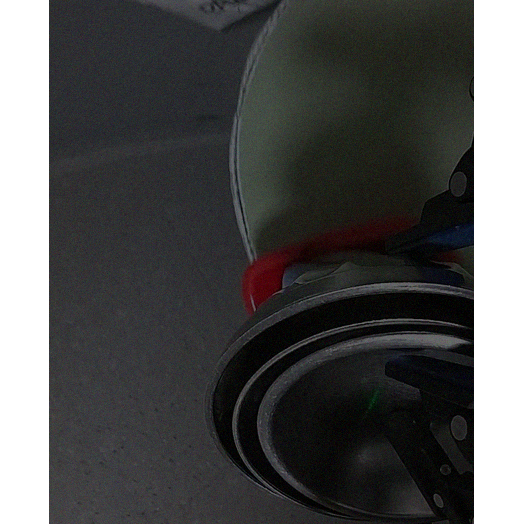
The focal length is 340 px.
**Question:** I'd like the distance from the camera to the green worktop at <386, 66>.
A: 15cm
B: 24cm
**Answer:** B

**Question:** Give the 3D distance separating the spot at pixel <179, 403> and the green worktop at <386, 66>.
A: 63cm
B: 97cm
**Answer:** B

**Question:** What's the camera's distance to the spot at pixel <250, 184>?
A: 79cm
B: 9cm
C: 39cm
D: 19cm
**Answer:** C

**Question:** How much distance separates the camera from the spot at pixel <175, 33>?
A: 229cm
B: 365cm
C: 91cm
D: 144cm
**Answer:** C

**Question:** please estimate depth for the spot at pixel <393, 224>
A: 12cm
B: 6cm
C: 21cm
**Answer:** C

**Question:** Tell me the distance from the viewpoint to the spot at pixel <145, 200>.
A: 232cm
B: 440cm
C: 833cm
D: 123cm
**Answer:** D

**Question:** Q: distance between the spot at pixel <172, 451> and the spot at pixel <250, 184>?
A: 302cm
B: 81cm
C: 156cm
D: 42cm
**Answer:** B

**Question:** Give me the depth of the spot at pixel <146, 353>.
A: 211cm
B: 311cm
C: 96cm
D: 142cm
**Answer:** C

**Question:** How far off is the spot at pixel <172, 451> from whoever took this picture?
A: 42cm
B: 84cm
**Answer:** B

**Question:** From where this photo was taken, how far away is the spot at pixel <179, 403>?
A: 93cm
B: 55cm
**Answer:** A

